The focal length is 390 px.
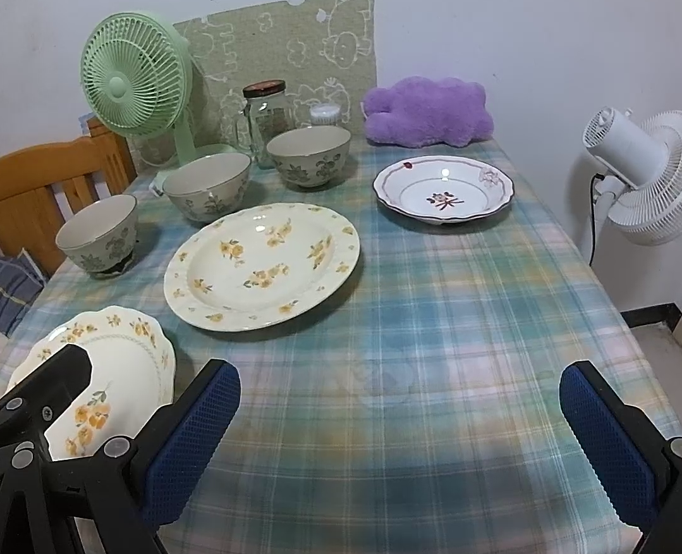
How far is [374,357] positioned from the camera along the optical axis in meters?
0.315

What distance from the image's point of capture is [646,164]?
20.22 inches

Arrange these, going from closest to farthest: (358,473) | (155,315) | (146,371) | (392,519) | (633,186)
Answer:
(392,519) → (358,473) → (146,371) → (155,315) → (633,186)

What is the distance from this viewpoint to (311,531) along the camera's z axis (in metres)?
0.209

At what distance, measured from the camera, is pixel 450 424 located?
0.257m

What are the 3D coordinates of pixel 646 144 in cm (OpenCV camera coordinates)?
(53.3, -23.1, 50.1)

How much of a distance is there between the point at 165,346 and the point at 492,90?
0.702 meters

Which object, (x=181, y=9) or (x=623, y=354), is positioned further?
(x=181, y=9)

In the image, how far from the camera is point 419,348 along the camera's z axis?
0.315 metres

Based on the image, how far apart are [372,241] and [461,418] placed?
23.7 centimetres

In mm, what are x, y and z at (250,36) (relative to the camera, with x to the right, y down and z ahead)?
(-185, -441, 616)

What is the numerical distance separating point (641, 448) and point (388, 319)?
28.8 centimetres

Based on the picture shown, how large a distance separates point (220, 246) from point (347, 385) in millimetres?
233

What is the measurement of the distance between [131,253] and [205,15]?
1.538ft

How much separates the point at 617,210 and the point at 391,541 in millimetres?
714

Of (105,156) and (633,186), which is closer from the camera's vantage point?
(633,186)

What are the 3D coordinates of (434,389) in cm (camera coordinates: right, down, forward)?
(6.9, 8.7, 28.2)

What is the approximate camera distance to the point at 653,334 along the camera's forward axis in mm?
1046

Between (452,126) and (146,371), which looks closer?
(146,371)

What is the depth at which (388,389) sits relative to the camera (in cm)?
28.8

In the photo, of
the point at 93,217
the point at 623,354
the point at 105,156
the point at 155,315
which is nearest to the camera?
the point at 623,354

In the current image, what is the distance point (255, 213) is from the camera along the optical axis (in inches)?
18.14

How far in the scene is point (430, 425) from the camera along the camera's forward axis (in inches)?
10.18
